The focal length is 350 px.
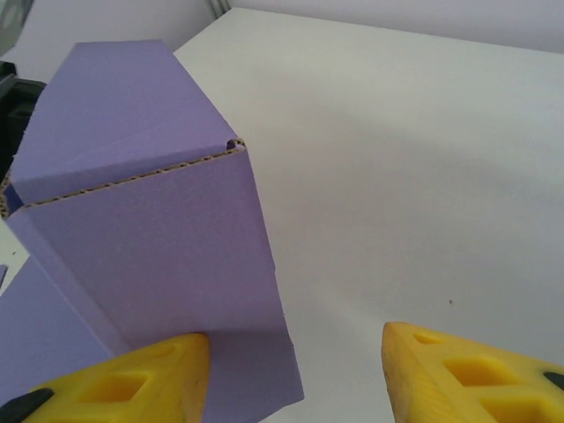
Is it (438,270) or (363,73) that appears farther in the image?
(363,73)

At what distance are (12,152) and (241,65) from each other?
47.4 centimetres

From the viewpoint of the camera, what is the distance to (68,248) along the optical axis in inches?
2.69

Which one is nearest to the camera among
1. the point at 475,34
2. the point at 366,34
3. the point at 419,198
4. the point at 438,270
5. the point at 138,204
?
the point at 138,204

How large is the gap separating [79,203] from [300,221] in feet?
0.97

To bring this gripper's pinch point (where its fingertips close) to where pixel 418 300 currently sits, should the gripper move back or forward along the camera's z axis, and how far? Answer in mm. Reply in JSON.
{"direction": "forward", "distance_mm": 182}

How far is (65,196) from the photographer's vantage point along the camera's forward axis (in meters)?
0.06

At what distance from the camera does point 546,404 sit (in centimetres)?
5.5

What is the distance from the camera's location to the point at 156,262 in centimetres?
7.5

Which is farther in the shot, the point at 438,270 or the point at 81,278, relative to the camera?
the point at 438,270

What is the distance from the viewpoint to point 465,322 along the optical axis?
25.6cm

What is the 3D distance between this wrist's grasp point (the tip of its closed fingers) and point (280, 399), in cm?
3.8

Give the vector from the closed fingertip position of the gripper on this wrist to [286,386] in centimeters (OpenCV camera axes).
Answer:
(0.0, 2.3, 2.1)

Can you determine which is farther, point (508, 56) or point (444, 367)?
point (508, 56)

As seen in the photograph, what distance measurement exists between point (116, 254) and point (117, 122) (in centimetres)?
3.1

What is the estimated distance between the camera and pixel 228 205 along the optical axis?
7.3cm

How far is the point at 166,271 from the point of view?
3.04 inches

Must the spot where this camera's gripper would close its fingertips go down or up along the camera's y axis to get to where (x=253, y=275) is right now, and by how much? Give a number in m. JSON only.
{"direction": "up", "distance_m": 0.020}

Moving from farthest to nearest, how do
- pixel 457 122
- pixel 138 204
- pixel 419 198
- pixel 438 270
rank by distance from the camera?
pixel 457 122 > pixel 419 198 > pixel 438 270 > pixel 138 204

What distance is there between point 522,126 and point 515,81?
2.82 inches

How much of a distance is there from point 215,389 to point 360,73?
455 millimetres

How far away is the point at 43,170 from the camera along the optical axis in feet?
0.20

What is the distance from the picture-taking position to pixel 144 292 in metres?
0.08

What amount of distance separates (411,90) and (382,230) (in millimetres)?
204

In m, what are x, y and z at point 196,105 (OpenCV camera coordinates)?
(-0.022, -0.027, 0.087)

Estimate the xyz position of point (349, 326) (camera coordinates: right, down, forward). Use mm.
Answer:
(53, 94, 279)

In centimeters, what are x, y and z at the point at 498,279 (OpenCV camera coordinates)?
(16.7, 5.4, 26.6)
